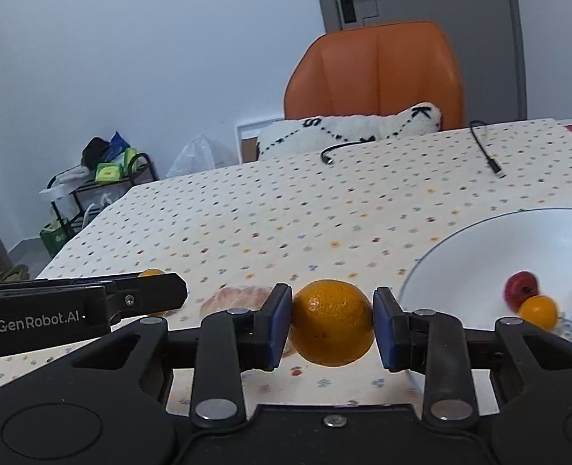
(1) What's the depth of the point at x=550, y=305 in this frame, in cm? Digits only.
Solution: 19.4
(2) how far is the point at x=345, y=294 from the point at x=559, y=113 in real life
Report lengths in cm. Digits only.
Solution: 160.6
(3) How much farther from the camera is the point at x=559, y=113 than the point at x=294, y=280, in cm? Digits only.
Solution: 92.1
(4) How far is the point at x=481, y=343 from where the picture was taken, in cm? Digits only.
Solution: 8.5
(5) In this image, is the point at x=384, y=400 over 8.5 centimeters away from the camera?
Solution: Yes
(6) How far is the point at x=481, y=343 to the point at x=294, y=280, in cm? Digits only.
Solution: 25.5
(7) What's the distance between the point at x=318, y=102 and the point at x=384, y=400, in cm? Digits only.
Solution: 92.3
